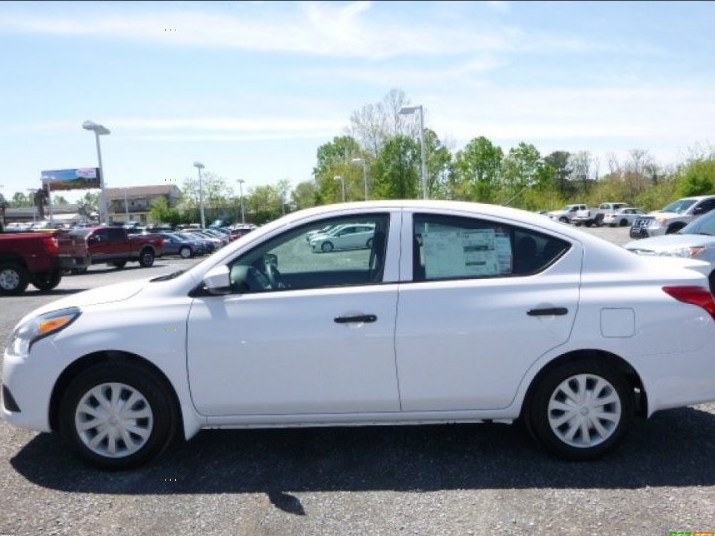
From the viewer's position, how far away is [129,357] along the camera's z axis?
13.8ft

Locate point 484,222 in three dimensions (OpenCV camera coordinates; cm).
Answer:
(82, -29, 438)

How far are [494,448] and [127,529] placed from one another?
236cm

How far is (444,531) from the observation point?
3.41 metres

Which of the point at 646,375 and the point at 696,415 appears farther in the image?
the point at 696,415

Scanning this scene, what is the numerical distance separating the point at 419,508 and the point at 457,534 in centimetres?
34

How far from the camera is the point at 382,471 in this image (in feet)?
13.8

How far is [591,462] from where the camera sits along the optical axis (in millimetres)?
4219

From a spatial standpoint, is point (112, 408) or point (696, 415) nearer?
point (112, 408)

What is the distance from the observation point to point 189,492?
3969 mm

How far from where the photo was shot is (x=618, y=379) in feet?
13.6

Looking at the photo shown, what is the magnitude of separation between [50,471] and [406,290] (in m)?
2.55

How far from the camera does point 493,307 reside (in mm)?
4113

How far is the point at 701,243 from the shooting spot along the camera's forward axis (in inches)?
376

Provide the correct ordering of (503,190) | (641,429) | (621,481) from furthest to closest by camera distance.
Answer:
(503,190)
(641,429)
(621,481)

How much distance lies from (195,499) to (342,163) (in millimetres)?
55513

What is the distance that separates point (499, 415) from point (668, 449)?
4.02 feet

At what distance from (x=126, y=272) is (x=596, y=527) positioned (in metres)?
22.7

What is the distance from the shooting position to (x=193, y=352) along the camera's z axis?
4.14 meters

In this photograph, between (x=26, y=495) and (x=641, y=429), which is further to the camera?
(x=641, y=429)

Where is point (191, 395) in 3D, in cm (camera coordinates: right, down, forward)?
(-102, 79, 418)

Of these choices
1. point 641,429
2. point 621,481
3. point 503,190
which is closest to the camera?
point 621,481

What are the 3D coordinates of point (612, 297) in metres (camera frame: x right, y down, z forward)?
(1.56, 0.18, 4.13)
